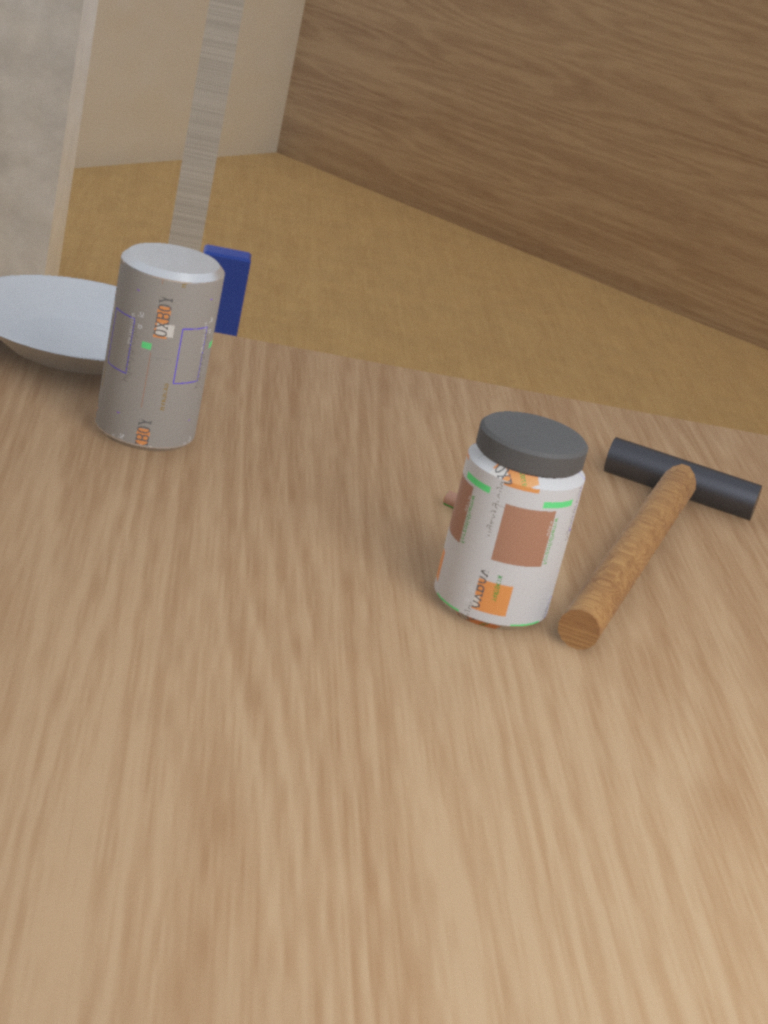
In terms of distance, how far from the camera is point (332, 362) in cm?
139.5

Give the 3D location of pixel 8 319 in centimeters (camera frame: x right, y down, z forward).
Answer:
(-27.4, -14.1, 130.8)

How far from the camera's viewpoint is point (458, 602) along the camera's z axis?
1.03m

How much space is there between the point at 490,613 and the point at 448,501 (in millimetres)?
167

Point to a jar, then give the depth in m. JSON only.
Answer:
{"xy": [511, 520], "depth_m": 1.002}

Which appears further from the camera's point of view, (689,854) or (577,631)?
(577,631)

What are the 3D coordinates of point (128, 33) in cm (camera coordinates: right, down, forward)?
(-60.9, -114.0, 426.9)

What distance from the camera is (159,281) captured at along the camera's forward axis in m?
1.11

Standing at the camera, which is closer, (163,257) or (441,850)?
(441,850)

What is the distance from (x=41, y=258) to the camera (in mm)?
3159

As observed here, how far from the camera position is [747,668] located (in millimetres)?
1060

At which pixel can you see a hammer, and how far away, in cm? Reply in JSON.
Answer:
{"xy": [647, 529], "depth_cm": 115.5}

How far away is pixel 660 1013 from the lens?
746mm

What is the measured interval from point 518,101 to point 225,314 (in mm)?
1877

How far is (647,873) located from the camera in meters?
0.84

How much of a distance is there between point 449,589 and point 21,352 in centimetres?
39.6

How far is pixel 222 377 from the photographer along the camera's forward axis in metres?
1.31

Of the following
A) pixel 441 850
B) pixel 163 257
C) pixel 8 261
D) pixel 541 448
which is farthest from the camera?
pixel 8 261

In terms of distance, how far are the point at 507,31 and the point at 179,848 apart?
3.87 m
